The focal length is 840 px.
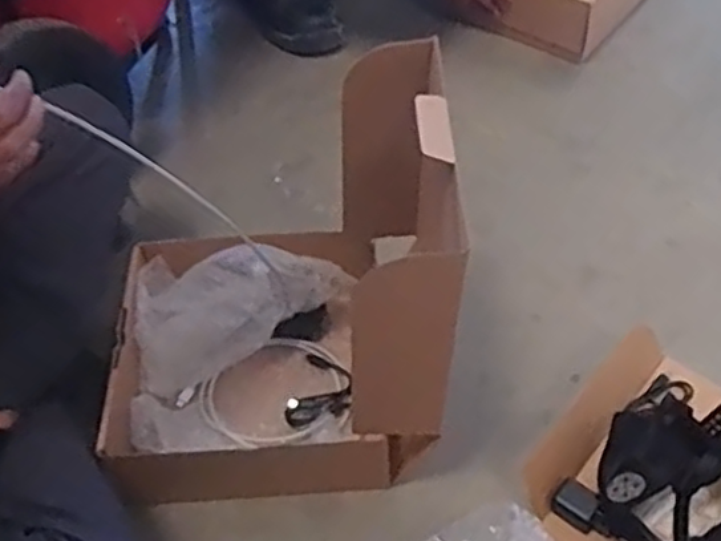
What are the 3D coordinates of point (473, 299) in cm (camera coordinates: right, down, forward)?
(13.1, 3.4, 96.3)

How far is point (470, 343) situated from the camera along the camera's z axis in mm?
925

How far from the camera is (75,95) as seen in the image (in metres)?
0.89

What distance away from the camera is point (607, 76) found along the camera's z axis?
1218 millimetres

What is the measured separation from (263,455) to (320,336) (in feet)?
0.63

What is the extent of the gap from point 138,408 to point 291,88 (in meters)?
0.60

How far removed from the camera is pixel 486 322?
0.95m

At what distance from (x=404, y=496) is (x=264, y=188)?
0.47 m

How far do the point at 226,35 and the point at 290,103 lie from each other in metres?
0.21

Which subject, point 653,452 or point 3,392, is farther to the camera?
point 3,392

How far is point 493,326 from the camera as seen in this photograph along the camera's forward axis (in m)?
0.94

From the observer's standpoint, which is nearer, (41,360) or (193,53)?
(41,360)

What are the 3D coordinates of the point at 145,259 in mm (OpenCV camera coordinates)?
(-226, -11, 913)

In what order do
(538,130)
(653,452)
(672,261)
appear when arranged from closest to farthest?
(653,452), (672,261), (538,130)

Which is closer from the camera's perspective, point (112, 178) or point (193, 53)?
point (112, 178)

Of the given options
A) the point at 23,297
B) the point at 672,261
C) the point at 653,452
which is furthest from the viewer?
the point at 672,261

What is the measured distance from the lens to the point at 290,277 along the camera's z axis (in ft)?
2.91

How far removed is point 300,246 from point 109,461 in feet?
0.91

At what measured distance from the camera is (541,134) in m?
1.14

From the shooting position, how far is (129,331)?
849 millimetres

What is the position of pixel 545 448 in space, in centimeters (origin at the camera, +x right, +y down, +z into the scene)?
(17.6, 16.9, 78.6)

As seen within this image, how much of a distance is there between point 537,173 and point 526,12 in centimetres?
28.7

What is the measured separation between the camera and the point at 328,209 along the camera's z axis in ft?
3.44
